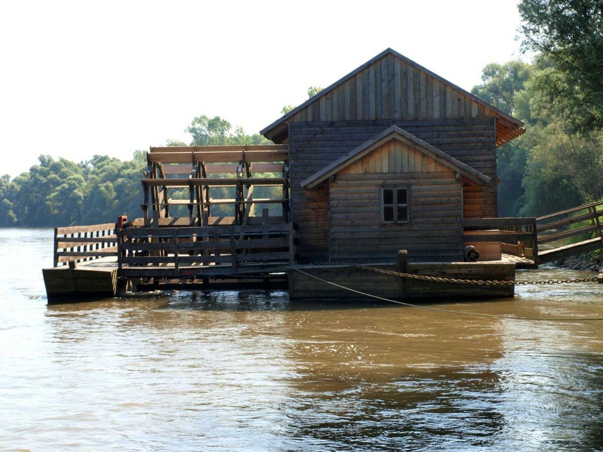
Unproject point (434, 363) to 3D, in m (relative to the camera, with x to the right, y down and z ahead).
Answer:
(2.16, 2.23, 12.19)

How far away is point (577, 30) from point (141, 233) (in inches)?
778

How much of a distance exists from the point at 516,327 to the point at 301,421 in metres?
7.54

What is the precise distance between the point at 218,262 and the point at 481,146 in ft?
27.1

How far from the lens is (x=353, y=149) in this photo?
20.6 meters

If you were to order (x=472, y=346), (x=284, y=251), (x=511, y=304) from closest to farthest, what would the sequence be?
(x=472, y=346)
(x=511, y=304)
(x=284, y=251)

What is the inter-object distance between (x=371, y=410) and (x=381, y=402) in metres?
0.40

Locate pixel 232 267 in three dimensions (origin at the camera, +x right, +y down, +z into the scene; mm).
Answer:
(-1902, 1149, 20781)

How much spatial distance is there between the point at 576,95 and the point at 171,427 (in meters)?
27.6

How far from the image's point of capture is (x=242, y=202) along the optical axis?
79.6 ft

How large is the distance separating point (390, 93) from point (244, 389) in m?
13.0

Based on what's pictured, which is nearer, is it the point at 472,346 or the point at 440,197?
the point at 472,346

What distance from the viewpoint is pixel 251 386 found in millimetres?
10898

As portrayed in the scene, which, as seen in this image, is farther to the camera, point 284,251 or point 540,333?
point 284,251

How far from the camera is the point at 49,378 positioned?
38.8ft

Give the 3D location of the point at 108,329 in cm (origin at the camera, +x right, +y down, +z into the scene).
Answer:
(-417, 224, 1617)

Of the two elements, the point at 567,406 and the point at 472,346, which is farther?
the point at 472,346

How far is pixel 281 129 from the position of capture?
22.5 meters

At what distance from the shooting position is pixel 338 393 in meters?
10.4

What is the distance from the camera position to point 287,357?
1288 cm

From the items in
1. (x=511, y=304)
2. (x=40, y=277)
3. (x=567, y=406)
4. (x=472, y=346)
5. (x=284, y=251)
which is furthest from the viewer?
(x=40, y=277)

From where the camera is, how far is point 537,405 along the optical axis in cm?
968

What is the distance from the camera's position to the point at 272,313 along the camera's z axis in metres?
18.0
